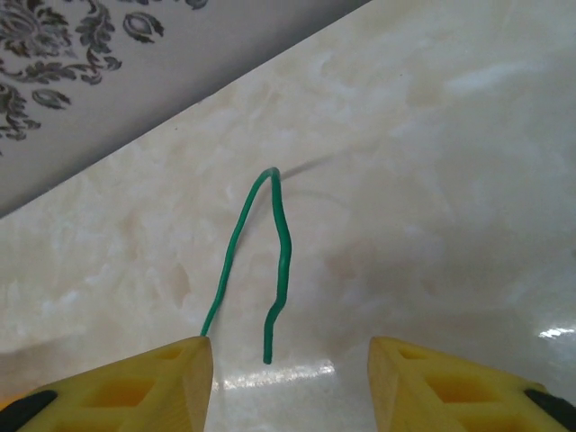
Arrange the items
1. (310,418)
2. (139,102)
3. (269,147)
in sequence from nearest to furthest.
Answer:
(310,418) → (269,147) → (139,102)

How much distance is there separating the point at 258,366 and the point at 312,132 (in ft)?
0.322

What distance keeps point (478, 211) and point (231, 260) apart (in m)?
0.098

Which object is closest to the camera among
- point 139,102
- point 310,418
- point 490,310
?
point 490,310

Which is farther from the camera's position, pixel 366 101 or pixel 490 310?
pixel 366 101

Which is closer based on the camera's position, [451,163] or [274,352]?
[451,163]

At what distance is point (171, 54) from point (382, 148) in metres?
0.097

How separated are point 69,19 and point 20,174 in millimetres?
124

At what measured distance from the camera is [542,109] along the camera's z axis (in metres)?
0.110

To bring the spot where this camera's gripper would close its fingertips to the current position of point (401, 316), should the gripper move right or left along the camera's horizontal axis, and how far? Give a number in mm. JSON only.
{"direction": "right", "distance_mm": 39}

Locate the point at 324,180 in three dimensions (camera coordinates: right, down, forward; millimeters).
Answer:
(14, -16, 140)

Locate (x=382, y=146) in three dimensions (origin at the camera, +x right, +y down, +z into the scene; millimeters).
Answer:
(35, -27, 131)

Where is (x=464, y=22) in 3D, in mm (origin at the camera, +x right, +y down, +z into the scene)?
(62, -69, 123)

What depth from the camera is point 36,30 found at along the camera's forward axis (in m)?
0.125

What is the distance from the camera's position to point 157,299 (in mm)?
173

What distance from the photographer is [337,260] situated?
0.441ft

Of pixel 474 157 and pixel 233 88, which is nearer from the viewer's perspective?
pixel 474 157

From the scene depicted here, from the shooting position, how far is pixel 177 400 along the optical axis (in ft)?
0.218

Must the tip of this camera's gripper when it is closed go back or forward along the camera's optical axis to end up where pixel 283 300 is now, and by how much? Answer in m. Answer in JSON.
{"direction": "forward", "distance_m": 0.048}

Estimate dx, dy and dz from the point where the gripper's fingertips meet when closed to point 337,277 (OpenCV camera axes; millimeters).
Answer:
(18, -14, 40)

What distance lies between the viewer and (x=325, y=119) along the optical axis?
143mm

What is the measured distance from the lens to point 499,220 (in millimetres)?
112

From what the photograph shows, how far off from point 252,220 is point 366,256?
52mm

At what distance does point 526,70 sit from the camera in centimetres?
11.3

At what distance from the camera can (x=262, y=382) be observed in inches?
5.63

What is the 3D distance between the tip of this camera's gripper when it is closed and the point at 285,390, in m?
0.055

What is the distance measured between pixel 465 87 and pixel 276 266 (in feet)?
0.313
